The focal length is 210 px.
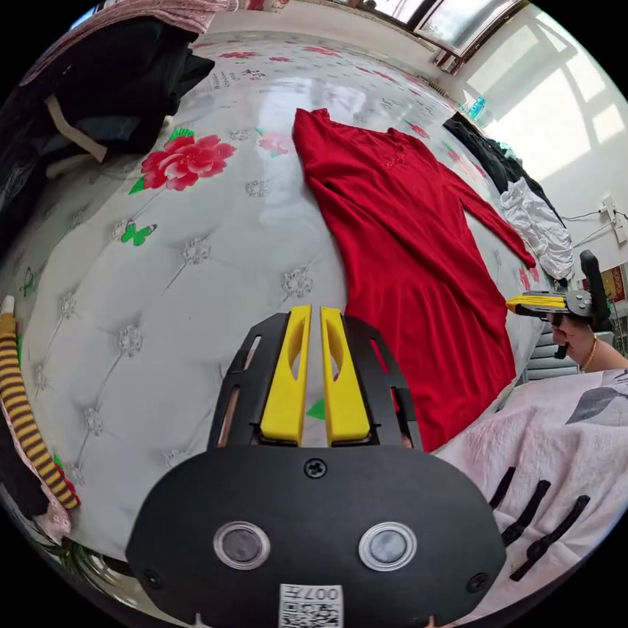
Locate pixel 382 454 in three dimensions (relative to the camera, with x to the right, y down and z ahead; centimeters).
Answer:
(1.9, 4.1, 5.0)

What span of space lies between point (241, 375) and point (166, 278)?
0.781ft

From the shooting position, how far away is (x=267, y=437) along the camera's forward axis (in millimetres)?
63

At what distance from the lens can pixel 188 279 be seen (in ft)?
0.791

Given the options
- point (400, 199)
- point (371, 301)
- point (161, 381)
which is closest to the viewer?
point (161, 381)

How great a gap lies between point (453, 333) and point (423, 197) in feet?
1.009

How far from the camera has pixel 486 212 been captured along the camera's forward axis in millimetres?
486

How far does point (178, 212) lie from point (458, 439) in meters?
0.611

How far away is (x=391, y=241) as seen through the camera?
32.3cm

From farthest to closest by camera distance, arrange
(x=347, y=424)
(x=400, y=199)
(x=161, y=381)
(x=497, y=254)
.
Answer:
1. (x=497, y=254)
2. (x=400, y=199)
3. (x=161, y=381)
4. (x=347, y=424)

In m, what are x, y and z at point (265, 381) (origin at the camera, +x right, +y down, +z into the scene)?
(-0.019, 0.026, 0.078)

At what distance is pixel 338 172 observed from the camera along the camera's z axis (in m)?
0.322

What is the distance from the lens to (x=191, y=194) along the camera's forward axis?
0.265 metres

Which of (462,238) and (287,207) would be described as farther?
(462,238)

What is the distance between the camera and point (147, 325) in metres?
0.216

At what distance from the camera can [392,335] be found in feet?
0.946

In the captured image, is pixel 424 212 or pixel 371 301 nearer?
pixel 371 301

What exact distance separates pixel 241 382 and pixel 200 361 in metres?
0.188

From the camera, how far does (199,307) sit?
238mm

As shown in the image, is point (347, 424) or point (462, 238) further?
point (462, 238)

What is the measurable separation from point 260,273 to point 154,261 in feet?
0.514

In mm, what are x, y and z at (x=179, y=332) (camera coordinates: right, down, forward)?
(-168, 24, 226)

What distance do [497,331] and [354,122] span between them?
653mm
